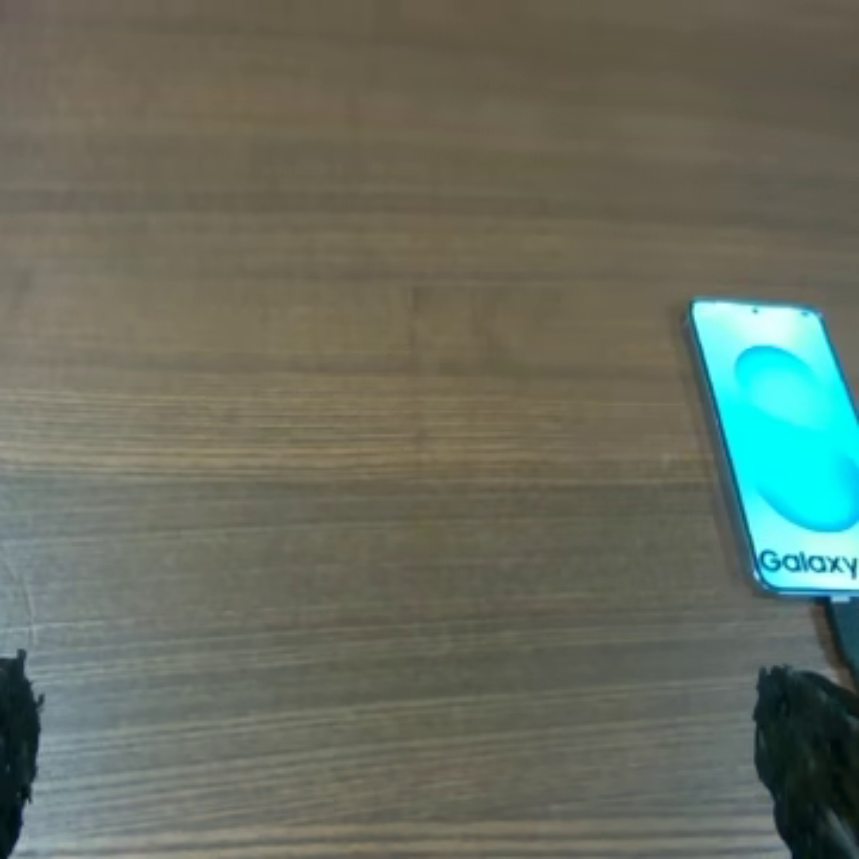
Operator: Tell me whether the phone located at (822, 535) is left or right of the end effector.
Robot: right
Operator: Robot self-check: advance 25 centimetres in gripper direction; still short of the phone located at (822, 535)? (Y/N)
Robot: N.
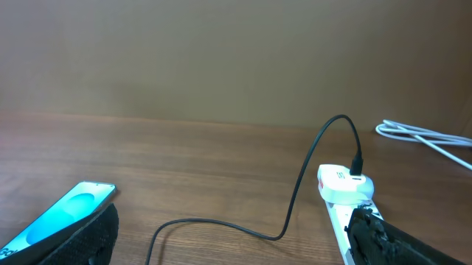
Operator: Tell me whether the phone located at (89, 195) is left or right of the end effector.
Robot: left
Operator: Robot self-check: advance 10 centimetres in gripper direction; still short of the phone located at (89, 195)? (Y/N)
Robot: Y.
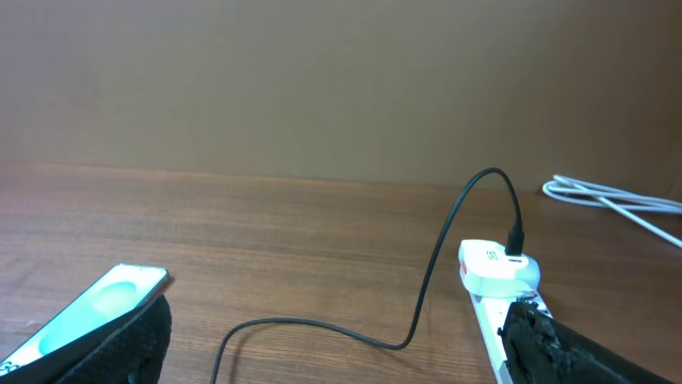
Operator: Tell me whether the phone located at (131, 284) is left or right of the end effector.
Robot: left
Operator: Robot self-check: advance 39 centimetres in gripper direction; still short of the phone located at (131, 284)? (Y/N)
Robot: N.
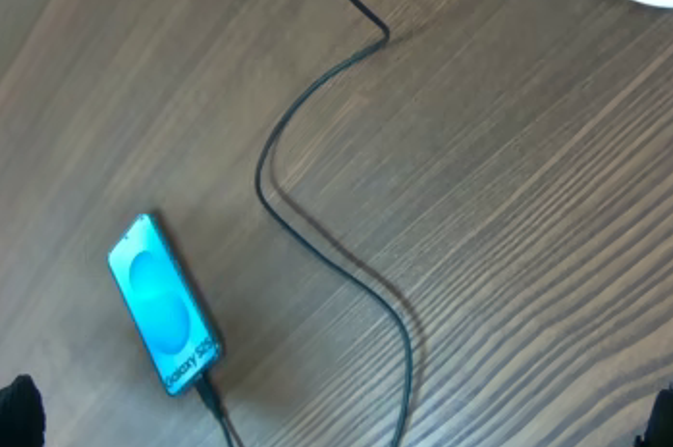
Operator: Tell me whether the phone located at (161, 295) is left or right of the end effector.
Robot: left
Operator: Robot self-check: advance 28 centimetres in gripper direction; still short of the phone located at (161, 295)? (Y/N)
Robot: Y.
